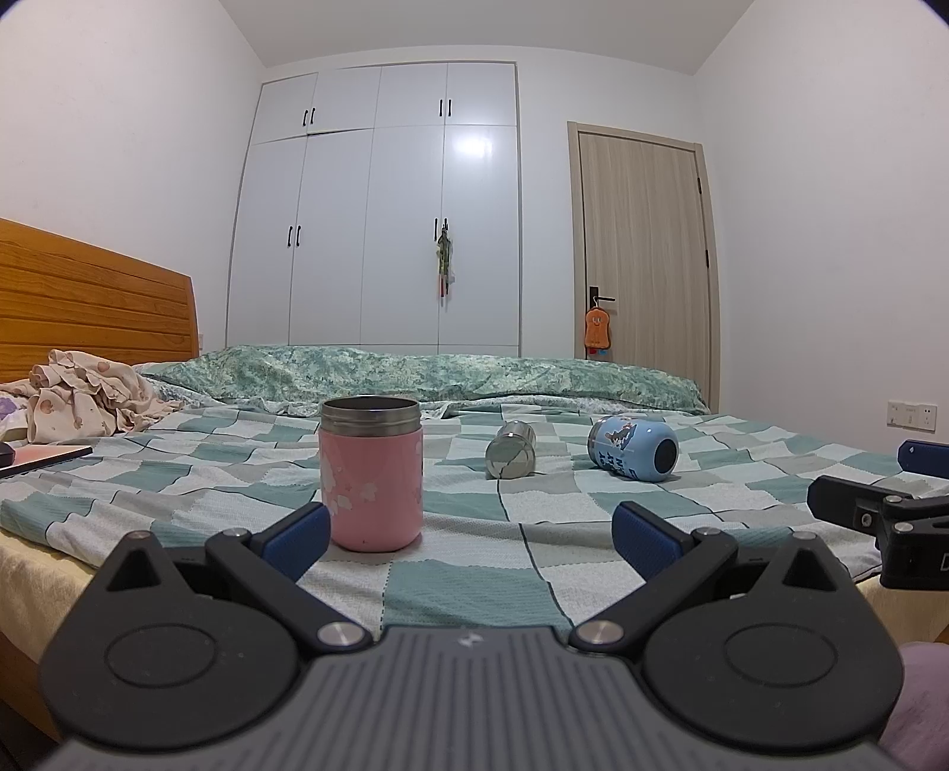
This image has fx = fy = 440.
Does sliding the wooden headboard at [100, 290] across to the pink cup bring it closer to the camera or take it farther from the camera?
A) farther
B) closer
B) closer

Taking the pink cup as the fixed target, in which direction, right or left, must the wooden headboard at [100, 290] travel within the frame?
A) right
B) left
A) right

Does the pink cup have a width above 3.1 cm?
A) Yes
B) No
A) Yes

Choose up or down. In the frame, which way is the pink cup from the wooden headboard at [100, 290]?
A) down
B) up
A) down

